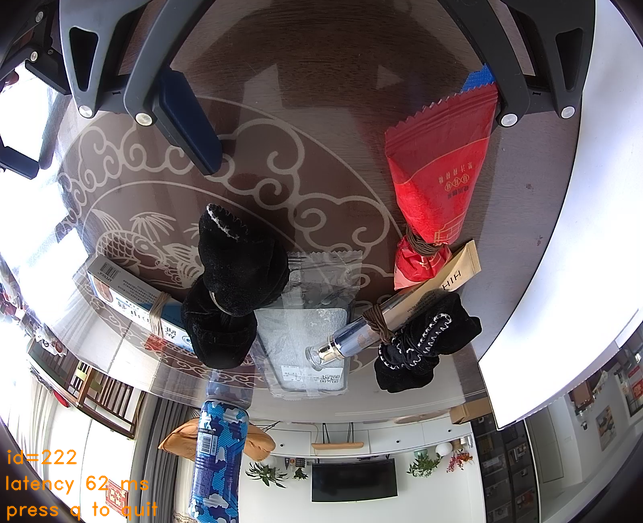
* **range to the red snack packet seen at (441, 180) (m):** 0.07
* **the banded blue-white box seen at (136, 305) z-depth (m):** 0.15
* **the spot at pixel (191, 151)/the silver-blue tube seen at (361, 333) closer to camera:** spot at pixel (191, 151)
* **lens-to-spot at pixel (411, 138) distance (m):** 0.06
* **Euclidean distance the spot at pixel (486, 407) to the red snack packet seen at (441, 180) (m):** 3.02
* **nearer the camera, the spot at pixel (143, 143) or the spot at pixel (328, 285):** spot at pixel (143, 143)
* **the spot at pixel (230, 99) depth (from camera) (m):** 0.09
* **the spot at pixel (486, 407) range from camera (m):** 1.82
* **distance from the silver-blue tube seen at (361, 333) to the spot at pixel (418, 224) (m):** 0.09
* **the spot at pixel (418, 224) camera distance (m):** 0.09
